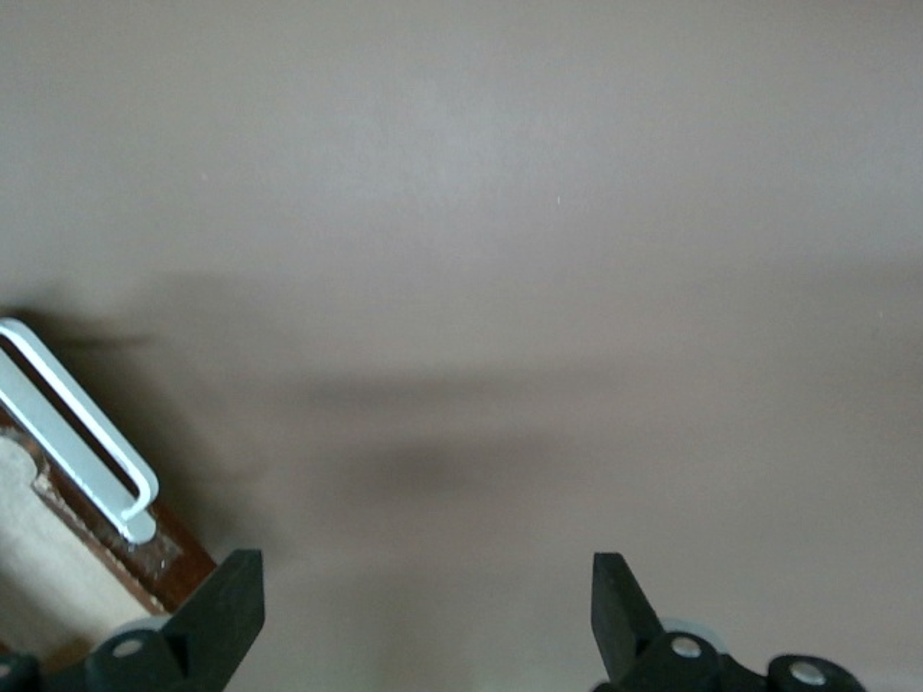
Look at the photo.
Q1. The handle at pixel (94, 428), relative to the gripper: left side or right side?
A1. left

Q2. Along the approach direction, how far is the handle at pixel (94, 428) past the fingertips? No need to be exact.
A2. 9 in

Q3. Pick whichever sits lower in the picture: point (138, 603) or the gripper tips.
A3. point (138, 603)

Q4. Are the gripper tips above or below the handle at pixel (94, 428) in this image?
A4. below

